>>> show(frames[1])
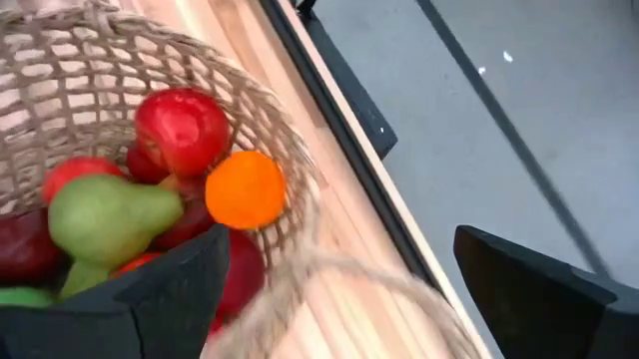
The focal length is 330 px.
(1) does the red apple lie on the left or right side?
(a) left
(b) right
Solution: a
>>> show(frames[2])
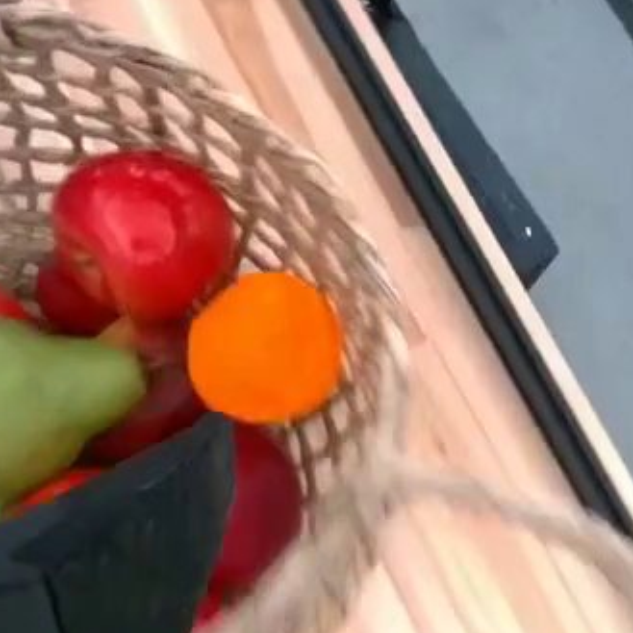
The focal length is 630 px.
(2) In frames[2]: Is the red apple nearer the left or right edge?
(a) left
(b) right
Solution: a
